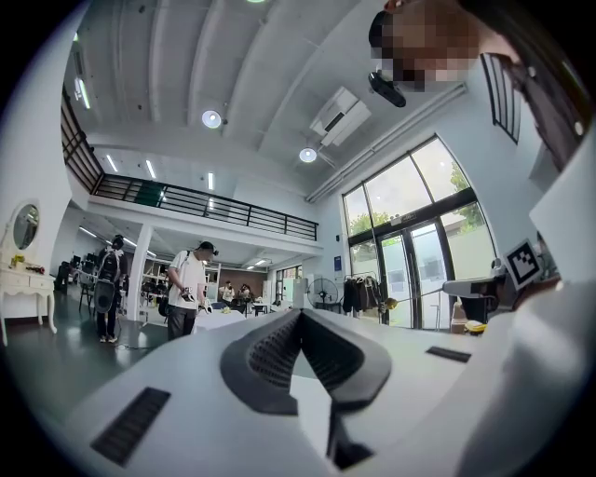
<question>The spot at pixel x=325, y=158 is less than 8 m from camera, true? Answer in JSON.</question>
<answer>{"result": true}</answer>
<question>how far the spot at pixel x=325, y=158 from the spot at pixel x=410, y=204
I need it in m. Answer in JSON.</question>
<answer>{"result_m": 2.85}</answer>
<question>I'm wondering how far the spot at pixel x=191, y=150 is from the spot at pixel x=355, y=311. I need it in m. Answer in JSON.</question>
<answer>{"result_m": 7.43}</answer>
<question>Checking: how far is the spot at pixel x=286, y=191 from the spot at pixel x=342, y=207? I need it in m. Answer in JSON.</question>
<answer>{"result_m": 2.23}</answer>
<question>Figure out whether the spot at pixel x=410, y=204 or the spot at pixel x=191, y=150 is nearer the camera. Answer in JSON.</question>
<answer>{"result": "spot at pixel x=410, y=204"}</answer>
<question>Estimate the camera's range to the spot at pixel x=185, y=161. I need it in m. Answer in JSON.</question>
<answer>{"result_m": 3.57}</answer>
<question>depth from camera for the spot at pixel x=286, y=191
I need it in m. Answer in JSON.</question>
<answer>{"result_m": 5.34}</answer>
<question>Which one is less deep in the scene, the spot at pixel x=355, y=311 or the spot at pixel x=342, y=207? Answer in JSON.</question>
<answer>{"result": "spot at pixel x=355, y=311"}</answer>
